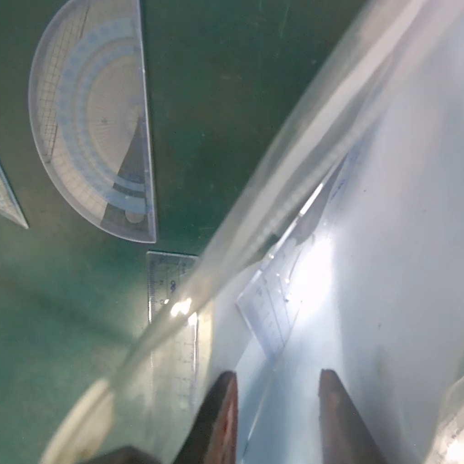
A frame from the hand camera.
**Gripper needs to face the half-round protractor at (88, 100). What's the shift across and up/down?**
8.6 centimetres to the left and 7.0 centimetres up, roughly.

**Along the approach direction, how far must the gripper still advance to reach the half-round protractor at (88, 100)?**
Around 8.3 centimetres forward.

